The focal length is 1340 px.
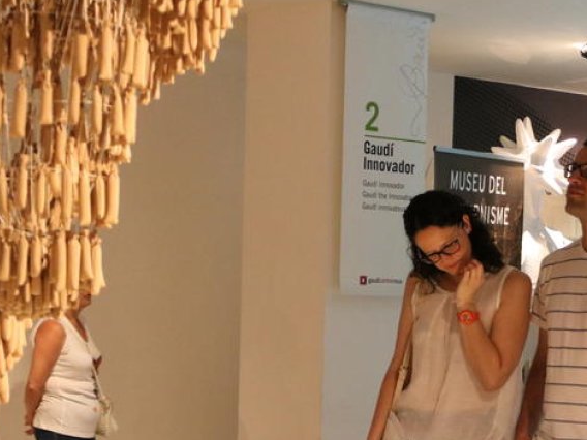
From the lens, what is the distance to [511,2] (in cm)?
637

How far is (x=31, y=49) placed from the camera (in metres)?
1.68

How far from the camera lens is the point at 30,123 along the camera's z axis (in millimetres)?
1741

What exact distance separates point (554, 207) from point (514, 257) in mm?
1700

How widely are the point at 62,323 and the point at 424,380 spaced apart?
207cm

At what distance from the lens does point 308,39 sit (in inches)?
252

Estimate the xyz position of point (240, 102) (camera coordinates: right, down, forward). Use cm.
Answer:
(-30, -67, 760)

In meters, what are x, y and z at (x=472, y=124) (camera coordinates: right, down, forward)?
(1.17, -0.63, 8.83)

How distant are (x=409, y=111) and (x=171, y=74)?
4.74 m

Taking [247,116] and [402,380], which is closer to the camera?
[402,380]

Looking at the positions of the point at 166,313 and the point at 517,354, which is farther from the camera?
the point at 166,313

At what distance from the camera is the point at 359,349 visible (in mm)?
6427

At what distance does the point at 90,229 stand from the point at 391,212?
4.76 meters

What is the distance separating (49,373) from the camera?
5.62 m

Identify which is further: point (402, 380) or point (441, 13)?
point (441, 13)

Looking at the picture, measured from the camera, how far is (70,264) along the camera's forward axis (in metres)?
1.77

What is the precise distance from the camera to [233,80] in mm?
7551

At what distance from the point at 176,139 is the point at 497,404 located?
3669 mm

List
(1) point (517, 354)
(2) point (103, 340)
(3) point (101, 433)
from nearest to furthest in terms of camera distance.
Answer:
(1) point (517, 354)
(3) point (101, 433)
(2) point (103, 340)

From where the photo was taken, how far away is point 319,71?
6.35 m

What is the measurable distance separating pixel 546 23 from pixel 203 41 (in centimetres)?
523

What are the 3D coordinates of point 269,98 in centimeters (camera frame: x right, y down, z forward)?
(-12, -59, 653)

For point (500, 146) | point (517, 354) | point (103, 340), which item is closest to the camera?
point (517, 354)
